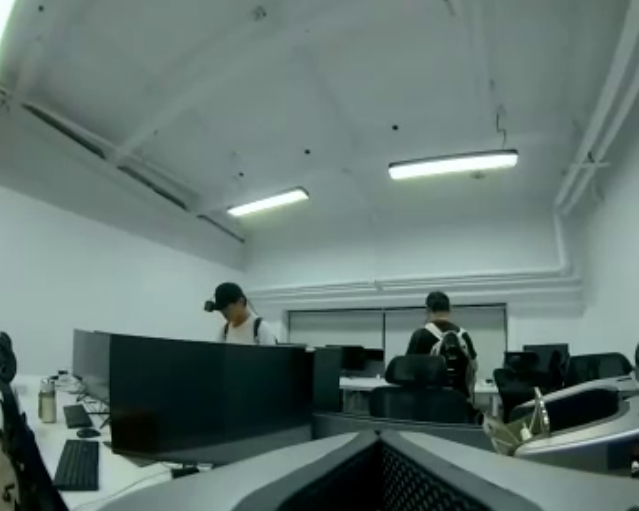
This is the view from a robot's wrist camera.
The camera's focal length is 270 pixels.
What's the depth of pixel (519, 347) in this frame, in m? 2.690
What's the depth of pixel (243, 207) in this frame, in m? 3.378
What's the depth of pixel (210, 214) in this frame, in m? 4.687
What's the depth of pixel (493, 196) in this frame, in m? 3.133
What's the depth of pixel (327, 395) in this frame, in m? 0.854
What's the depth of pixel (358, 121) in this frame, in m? 2.744
